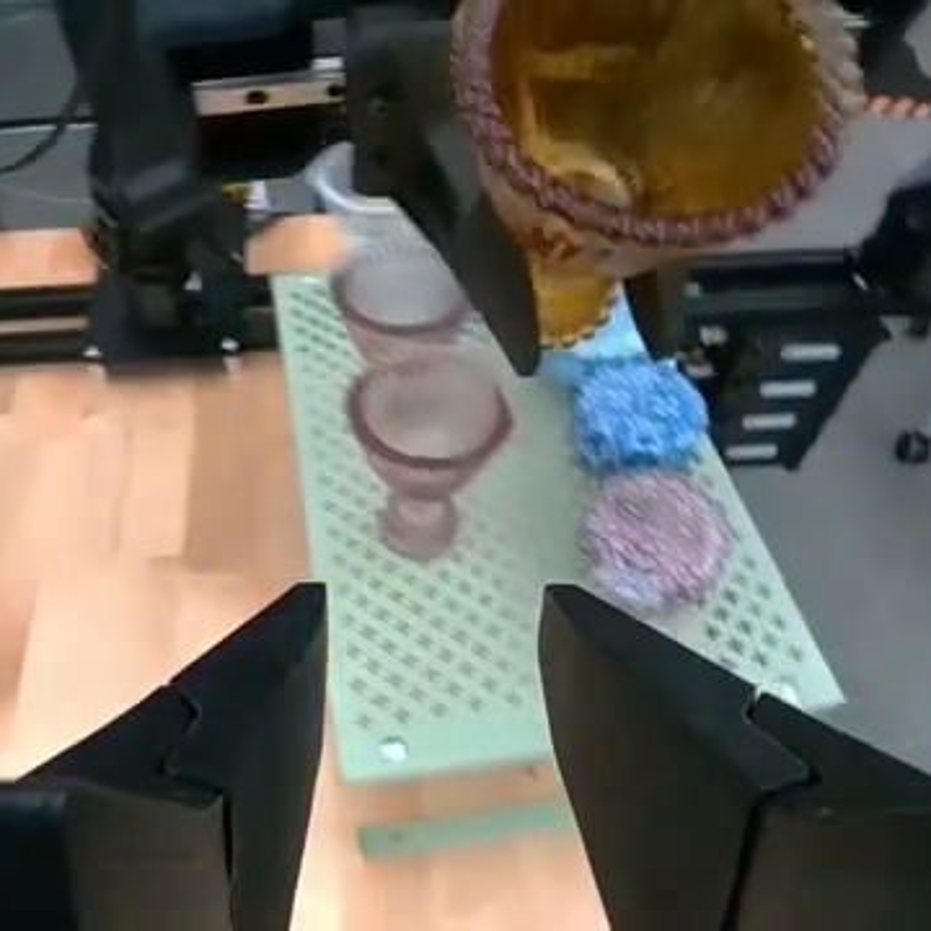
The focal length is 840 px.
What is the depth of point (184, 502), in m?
0.59
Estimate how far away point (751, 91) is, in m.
0.14
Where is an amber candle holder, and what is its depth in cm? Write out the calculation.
Position in the image: (660, 112)
Endpoints: (482, 173), (828, 173)
Span in the image = 828 - 482 = 346 px
True span ≈ 5.8 cm
Distance from the camera = focal length × true span / span in the image = 840 × 5.8 / 346 = 14.1 cm
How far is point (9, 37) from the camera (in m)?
2.78
